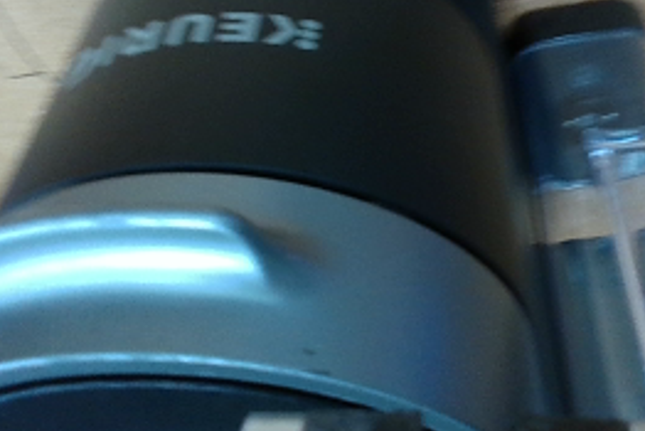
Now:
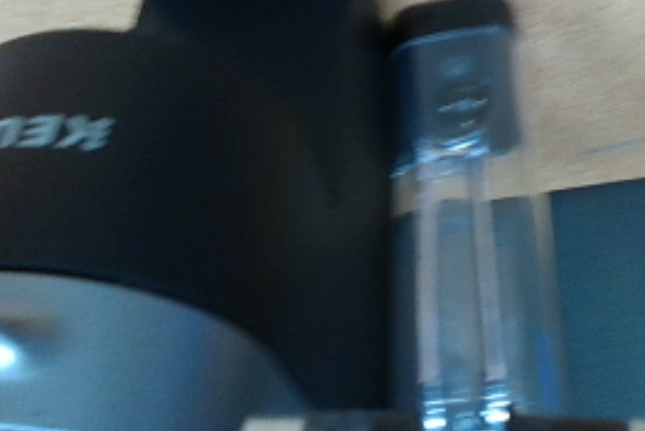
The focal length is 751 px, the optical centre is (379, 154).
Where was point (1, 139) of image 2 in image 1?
[191, 33]
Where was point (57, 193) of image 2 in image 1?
[274, 94]
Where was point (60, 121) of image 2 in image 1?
[260, 19]
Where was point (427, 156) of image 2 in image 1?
[599, 148]
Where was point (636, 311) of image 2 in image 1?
out of view
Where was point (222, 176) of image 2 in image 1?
[447, 104]
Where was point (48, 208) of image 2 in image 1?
[264, 109]
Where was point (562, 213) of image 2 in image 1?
out of view
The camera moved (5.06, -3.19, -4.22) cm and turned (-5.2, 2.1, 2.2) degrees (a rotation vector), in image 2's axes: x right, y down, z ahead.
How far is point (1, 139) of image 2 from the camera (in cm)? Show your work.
Same point in image 1: (191, 33)
Lens distortion: small
Corrected for the turn = (191, 33) rotated by (5.2, -2.1, -2.2) degrees = (152, -32)
Shift in y = -32 - 139 = -171 px
Pixels from centre = -32 - 154 = -186 px
Depth = (focal length · move down - pixels from centre · move ahead) / shift = (751 · (-3.19) - (-186) · (-4.22)) / (-171) = (-2395.69 - 784.92) / (-171) = -3180.61 / (-171) = 18.6 cm
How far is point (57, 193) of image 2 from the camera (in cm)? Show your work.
Same point in image 1: (274, 94)
Lens distortion: small
Corrected for the turn = (274, 94) rotated by (5.2, -2.1, -2.2) degrees = (241, 29)
Shift in x = 241 - 57 = 184 px
Pixels from centre = 241 - 379 = -138 px
Depth = (focal length · move right - pixels from centre · move ahead) / shift = (751 · 5.06 - (-138) · (-4.22)) / 184 = (3800.06 - 582.36) / 184 = 3217.7 / 184 = 17.5 cm
